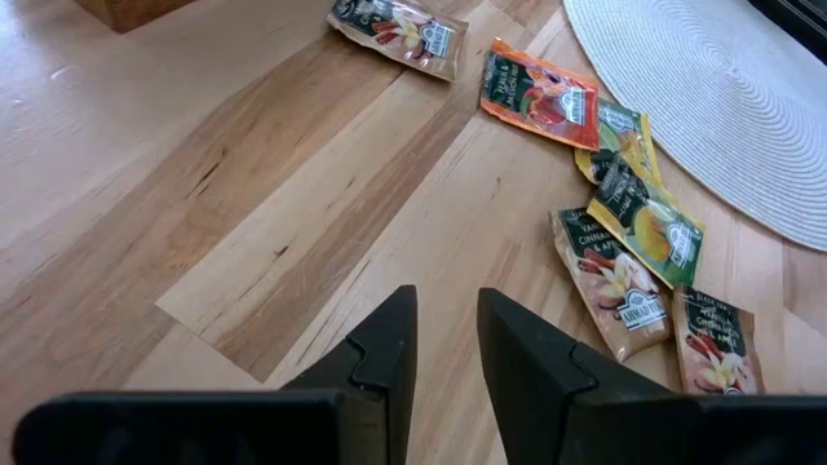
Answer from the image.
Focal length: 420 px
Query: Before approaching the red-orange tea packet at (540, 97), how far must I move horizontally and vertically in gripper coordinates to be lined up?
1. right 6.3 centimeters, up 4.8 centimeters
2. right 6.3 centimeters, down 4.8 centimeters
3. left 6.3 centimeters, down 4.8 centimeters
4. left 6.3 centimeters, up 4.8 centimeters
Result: 1
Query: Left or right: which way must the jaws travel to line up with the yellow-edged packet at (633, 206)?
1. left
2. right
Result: 2
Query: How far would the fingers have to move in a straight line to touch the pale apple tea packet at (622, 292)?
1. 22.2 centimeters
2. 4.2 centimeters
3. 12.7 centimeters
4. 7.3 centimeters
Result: 3
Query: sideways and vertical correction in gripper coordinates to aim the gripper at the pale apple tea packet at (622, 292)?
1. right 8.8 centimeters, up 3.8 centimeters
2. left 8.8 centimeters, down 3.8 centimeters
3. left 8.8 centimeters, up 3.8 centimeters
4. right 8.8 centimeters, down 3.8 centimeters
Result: 4
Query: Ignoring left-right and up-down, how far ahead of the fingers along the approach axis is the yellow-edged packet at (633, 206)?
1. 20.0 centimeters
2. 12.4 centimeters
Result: 2
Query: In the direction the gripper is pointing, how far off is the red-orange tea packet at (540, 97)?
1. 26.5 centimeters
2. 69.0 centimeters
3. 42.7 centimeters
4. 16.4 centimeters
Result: 4
